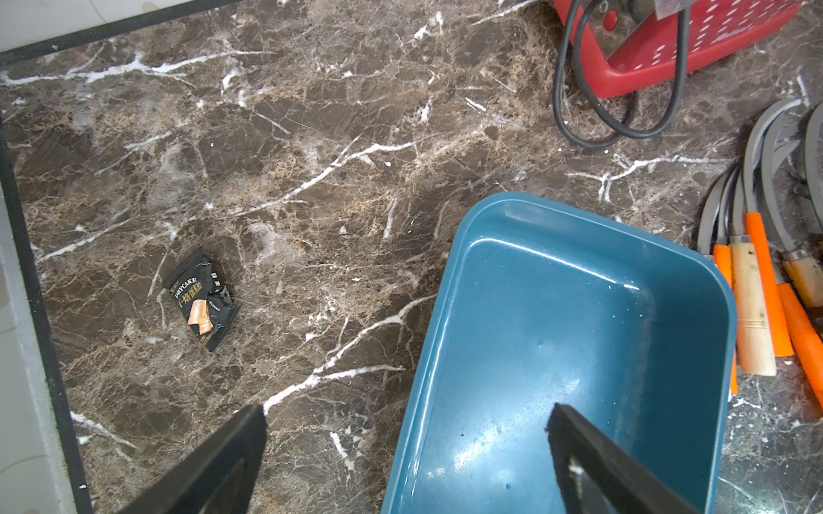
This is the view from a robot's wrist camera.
The sideways correction needed to align the end effector with the small black snack packet is 0.188 metres left.
Along the tool axis, the small black snack packet sits beyond the tool tip by 0.155 metres.
